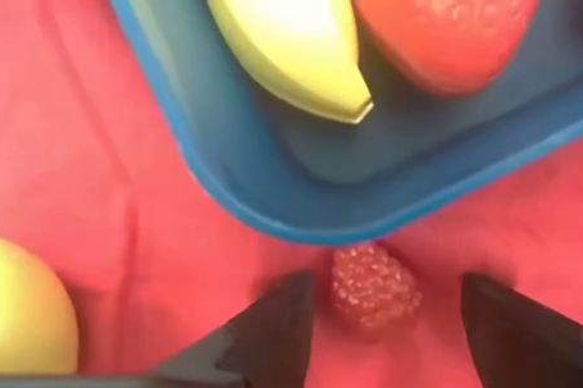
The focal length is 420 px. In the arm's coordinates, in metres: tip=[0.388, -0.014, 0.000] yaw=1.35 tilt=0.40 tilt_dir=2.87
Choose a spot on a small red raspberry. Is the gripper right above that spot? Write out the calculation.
Small red raspberry: pixel (374, 288)
Where the gripper would land: (379, 297)
Gap right in the image ≈ -0.001 m
Gap up in the image ≈ 0.002 m
Image right, in the arm's axes = (cos(yaw), sin(yaw)) = (cos(1.35), sin(1.35)) = (0.219, 0.976)
Image up, in the arm's axes = (-sin(yaw), cos(yaw)) = (-0.976, 0.219)
Move = gap right * image right + gap up * image up = -0.001 * (0.219, 0.976) + 0.002 * (-0.976, 0.219) = (-0.002, -0.001) m
Goal = tip + move = (0.388, -0.014) + (-0.002, -0.001) = (0.386, -0.015) m
Length of the move = sqrt((-0.002)^2 + (-0.001)^2) = 0.002 m
Lined up (within 0.02 m)? 0.002 < 0.02, so yes
